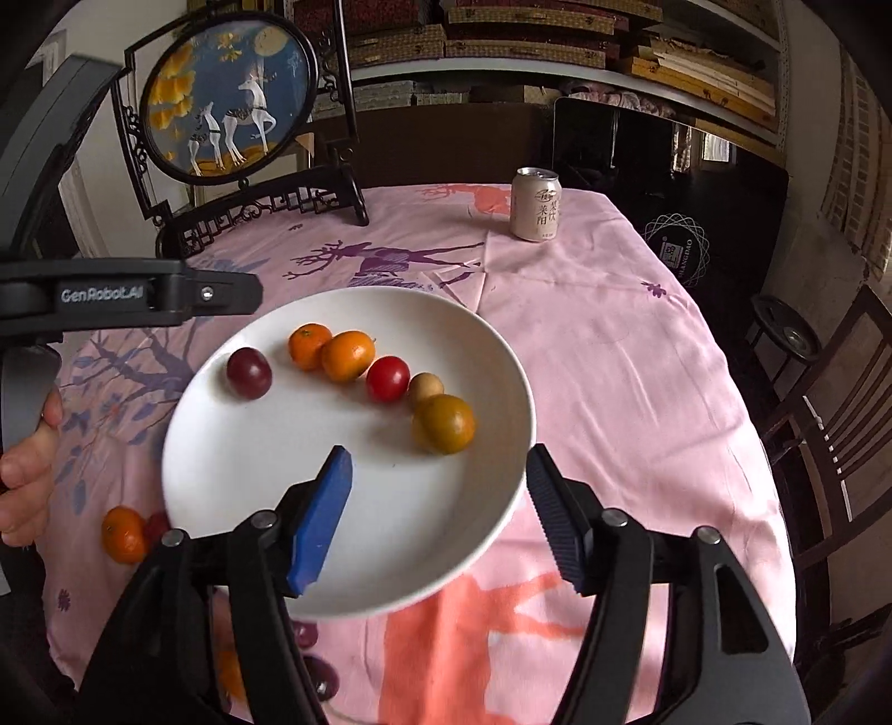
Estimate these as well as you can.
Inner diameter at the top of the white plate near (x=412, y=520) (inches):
9.8
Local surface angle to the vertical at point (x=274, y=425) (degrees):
87
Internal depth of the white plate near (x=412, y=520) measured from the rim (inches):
1.1
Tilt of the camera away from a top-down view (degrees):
44
